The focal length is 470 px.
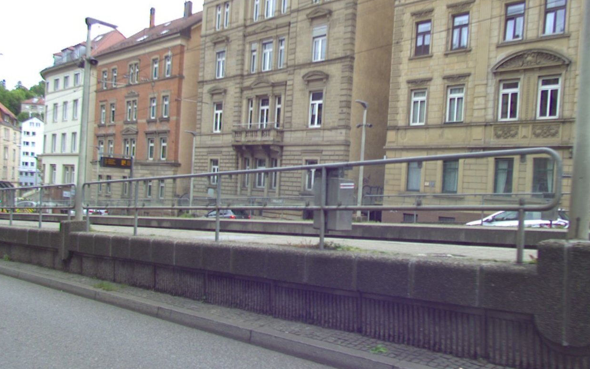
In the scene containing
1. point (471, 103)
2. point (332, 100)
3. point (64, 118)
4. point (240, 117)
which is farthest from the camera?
point (64, 118)

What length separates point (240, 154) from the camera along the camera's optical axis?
33629mm

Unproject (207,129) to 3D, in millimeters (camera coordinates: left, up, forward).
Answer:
(6702, 4047, 36294)

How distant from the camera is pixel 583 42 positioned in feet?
11.5

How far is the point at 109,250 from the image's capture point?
25.2 ft

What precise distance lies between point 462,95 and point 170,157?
2458 cm

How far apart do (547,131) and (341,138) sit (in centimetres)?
1096

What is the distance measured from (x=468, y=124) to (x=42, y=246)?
63.5 ft

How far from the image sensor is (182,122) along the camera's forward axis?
39.6 m

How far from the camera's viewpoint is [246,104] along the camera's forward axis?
3371 centimetres

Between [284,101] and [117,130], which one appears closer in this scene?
[284,101]

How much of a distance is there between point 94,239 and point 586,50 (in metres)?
7.33

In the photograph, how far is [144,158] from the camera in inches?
1653

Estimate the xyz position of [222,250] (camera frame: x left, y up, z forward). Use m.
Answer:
(0.87, -0.78, 5.71)

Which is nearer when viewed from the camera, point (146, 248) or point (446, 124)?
point (146, 248)

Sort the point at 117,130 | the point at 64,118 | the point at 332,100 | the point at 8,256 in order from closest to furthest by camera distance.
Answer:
the point at 8,256 → the point at 332,100 → the point at 117,130 → the point at 64,118

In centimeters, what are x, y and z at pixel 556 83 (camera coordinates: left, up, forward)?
(-1325, 496, 2409)

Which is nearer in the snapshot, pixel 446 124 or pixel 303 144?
pixel 446 124

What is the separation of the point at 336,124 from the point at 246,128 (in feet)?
26.8

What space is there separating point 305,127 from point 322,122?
1.35 meters

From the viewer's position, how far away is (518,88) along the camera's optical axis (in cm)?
2157

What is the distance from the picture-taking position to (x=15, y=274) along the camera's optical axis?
9.14 metres

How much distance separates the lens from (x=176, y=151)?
129 feet
